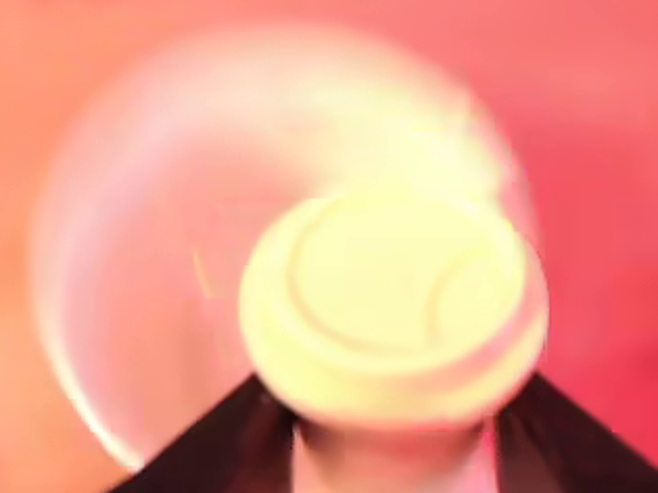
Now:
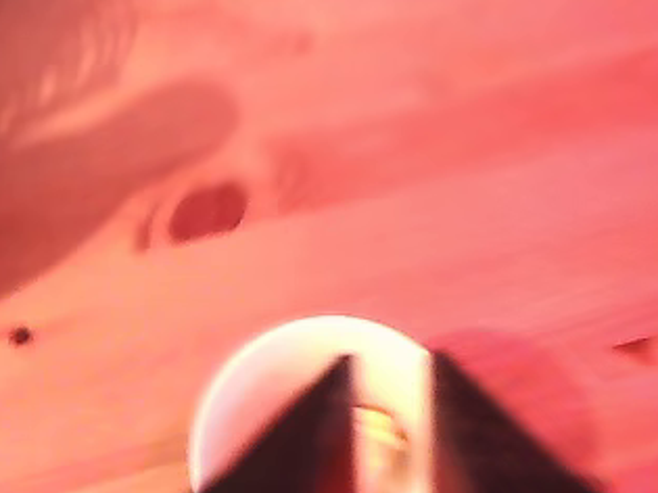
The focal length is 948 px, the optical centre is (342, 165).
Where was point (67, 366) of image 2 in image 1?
out of view
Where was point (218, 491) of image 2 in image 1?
on the gripper
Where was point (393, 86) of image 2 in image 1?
out of view
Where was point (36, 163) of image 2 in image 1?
out of view
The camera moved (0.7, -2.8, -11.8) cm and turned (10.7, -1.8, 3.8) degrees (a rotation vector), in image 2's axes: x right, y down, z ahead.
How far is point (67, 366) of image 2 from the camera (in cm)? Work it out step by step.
Same point in image 1: out of view, so can't triangulate
Depth ≈ 37.5 cm
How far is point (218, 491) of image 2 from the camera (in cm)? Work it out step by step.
Same point in image 1: it moves with the camera, so can't triangulate
Depth ≈ 9.4 cm
